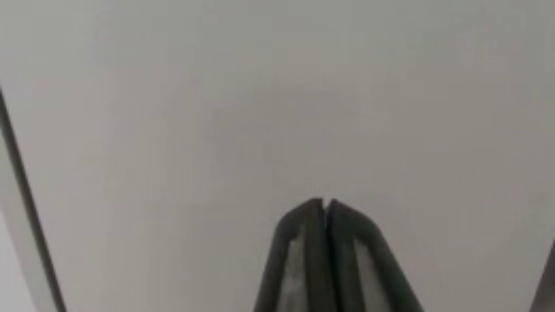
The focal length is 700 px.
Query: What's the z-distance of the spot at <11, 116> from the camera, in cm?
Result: 23.5 cm
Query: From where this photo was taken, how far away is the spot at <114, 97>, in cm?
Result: 24.2 cm
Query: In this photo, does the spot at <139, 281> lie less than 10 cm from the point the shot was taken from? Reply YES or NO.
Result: NO
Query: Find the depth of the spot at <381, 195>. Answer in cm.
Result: 29.7 cm
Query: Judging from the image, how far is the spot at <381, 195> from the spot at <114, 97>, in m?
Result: 0.119 m
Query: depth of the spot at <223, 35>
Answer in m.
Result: 0.240 m
